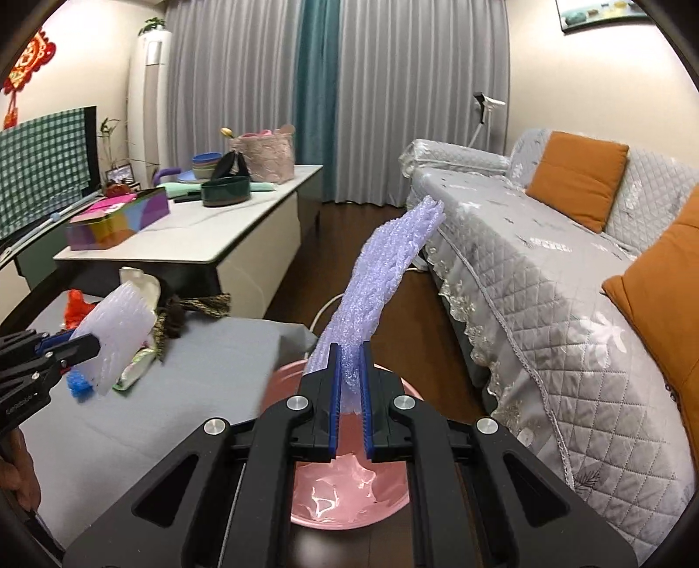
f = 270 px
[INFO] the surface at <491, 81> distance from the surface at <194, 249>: 241.7 cm.
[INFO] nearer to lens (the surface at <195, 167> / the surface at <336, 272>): The surface at <195, 167>.
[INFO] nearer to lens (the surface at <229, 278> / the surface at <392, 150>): The surface at <229, 278>.
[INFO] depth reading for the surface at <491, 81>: 148.2 cm.
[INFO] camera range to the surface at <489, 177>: 140.1 cm.
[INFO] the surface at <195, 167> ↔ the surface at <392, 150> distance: 157.1 cm.
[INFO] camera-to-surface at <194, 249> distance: 38.9 cm.
